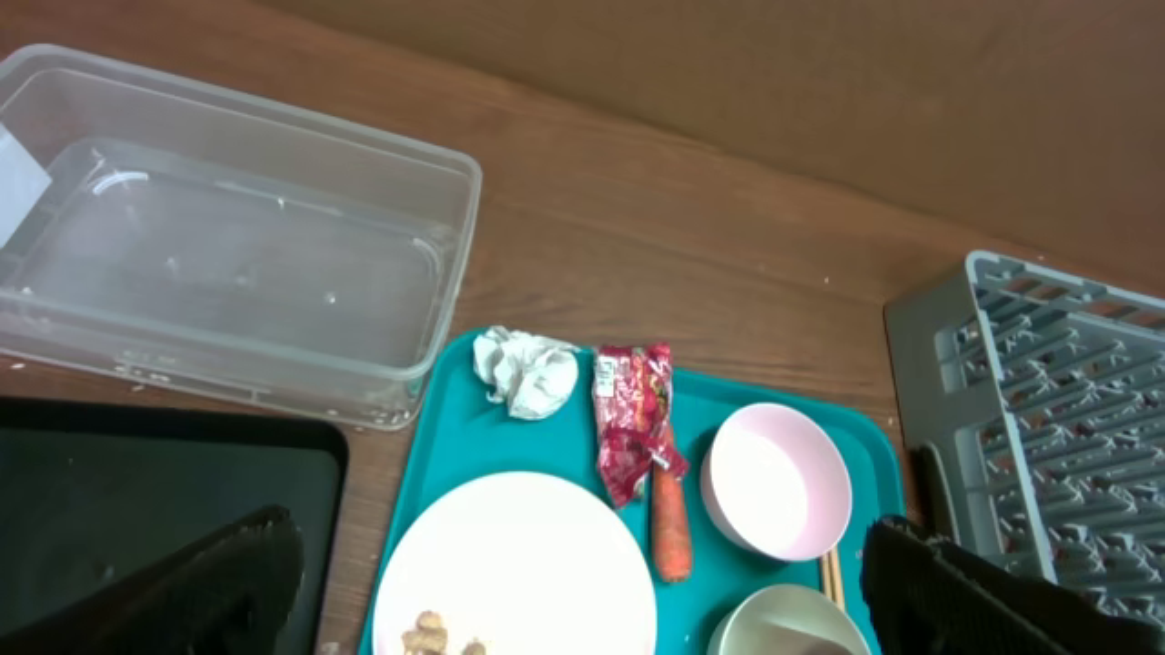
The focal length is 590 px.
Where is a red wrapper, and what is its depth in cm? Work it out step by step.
Pixel: (632, 370)
Edge pixels: (625, 348), (645, 483)
Apparent size = sqrt((645 - 625)^2 + (483 - 348)^2) = 136 px
Real size ≈ 10.7 cm
Depth = focal length * real size / apparent size = 590 * 10.7 / 136 = 46.4 cm
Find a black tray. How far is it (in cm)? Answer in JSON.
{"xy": [128, 479], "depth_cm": 38.3}
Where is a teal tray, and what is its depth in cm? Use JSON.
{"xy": [470, 443], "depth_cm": 44.8}
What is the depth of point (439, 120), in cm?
59.0
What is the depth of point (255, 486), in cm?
40.0
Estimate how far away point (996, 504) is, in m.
0.462
